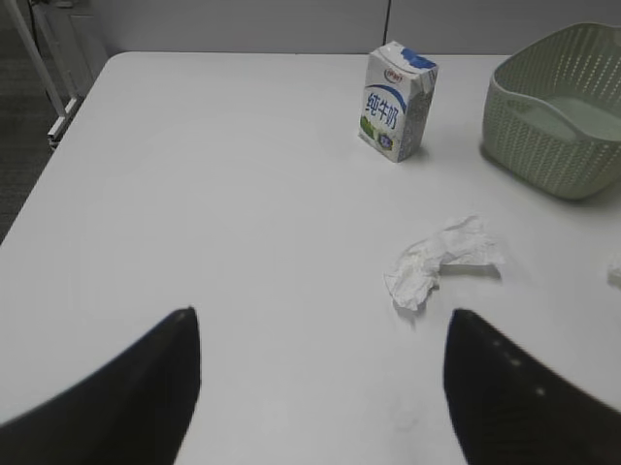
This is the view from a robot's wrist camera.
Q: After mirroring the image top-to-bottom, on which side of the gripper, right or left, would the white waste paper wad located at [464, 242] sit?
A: Right.
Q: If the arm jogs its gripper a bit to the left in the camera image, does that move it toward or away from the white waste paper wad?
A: Away from.
